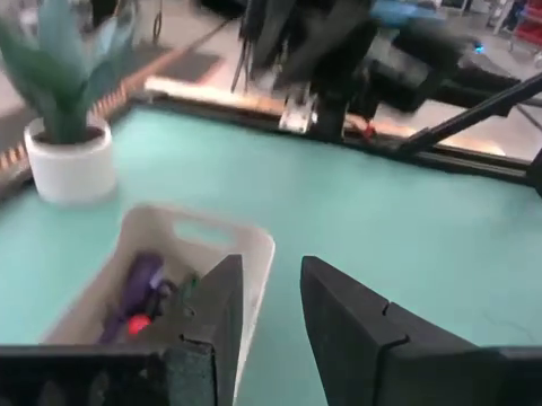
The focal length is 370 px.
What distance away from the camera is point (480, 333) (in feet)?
1.383

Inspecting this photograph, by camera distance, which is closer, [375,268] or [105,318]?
[105,318]

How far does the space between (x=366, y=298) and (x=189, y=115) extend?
0.760 meters

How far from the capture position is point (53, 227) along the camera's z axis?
41.7 cm

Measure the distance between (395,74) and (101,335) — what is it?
31.9 centimetres

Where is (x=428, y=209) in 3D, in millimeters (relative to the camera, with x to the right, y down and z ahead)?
(253, 10, 613)

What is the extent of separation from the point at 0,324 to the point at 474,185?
741 mm

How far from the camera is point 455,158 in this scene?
0.770 meters

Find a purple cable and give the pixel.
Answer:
(143, 280)

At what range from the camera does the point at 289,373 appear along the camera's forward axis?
312mm

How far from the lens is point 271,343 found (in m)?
0.334

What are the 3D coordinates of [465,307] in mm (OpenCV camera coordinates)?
(231, 125, 453)

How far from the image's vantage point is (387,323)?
0.223 feet

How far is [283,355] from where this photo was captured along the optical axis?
1.067 ft

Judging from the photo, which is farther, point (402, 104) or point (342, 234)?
point (342, 234)

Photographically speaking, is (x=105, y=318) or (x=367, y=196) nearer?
(x=105, y=318)

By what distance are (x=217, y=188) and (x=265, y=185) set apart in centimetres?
8.2

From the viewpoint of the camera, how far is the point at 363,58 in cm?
25.1
